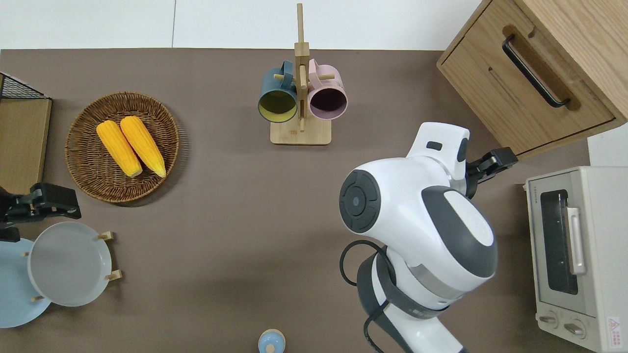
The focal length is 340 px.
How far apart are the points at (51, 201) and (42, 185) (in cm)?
2.3
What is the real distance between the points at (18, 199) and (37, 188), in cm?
2.7
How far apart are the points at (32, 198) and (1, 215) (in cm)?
3.6
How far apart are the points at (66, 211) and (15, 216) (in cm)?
5.6
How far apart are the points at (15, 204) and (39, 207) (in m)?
0.043
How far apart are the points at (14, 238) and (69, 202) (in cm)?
12.7
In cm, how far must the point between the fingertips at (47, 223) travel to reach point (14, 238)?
4.4
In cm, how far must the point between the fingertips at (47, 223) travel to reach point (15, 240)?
4.5
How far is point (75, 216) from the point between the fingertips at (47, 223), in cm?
5.1
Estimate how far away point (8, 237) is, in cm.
49.2
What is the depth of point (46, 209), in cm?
46.2
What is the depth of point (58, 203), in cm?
44.6
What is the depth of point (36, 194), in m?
0.428
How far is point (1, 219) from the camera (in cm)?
40.0
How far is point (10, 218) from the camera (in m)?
0.428
